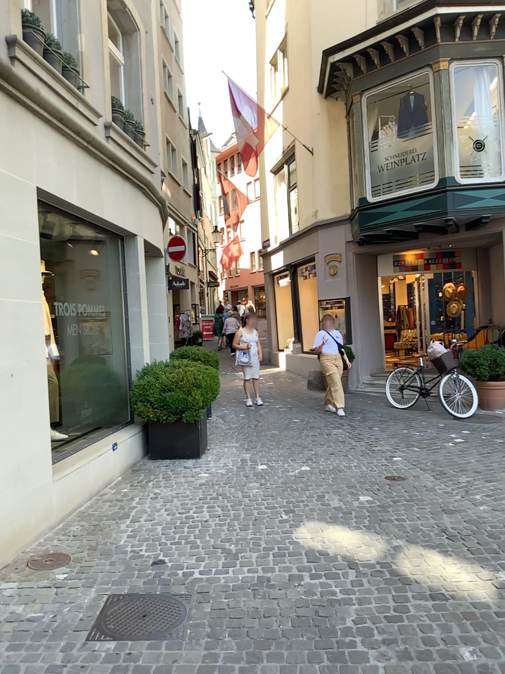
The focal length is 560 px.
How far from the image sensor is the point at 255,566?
3.66m

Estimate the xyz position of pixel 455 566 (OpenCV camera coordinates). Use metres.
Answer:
(1.28, 1.47, 3.56)

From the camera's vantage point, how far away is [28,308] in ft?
13.6

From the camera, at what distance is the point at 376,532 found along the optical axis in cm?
416

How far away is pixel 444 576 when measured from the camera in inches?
135

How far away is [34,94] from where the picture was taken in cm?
429

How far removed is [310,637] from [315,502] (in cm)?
200

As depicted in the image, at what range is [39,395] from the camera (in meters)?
4.22

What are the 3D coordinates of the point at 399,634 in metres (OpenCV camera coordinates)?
(0.74, 1.51, 2.83)

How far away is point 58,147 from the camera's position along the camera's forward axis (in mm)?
4820

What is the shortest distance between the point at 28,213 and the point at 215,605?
304cm

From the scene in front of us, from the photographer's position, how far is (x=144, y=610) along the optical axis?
123 inches

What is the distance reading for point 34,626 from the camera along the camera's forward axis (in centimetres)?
298

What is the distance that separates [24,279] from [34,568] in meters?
2.01

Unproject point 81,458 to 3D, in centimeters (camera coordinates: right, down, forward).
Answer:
(-151, 108, 492)

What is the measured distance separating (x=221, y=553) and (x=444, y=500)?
6.74 ft
